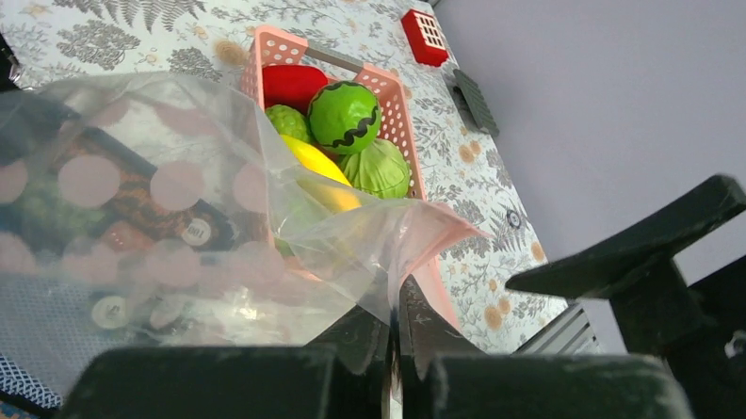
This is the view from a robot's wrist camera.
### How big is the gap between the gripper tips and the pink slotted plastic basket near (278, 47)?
424 mm

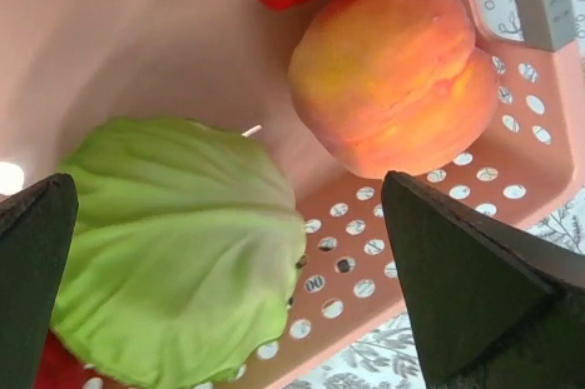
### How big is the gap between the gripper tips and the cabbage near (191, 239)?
31 mm

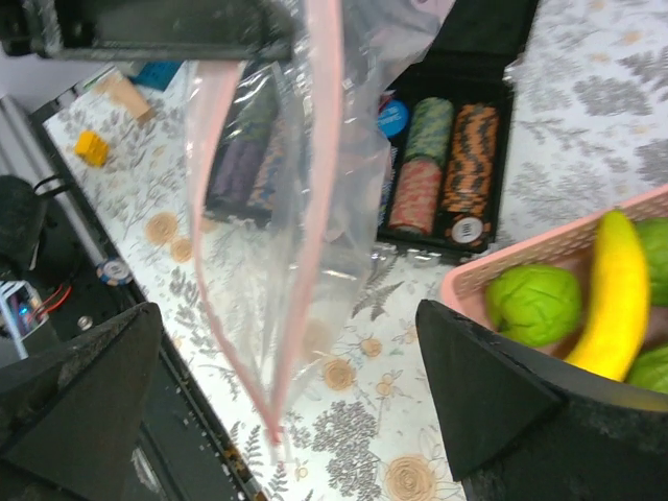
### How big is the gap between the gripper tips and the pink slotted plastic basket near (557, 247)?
314 mm

